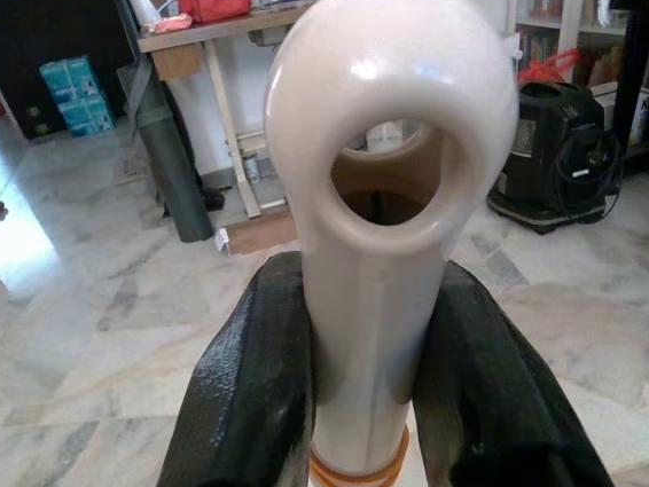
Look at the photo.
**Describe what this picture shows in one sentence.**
A black gripper holds a glossy cream handle with a hole through its rounded end, above a marble-like floor with a table, blue boxes and a black machine in the background.

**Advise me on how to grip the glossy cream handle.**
Hold it firmly around the straight shaft below the rounded end, since its smooth surface could slip.

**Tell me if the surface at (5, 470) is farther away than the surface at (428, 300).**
Yes.

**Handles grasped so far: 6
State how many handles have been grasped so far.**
6 handles

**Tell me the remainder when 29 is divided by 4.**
1

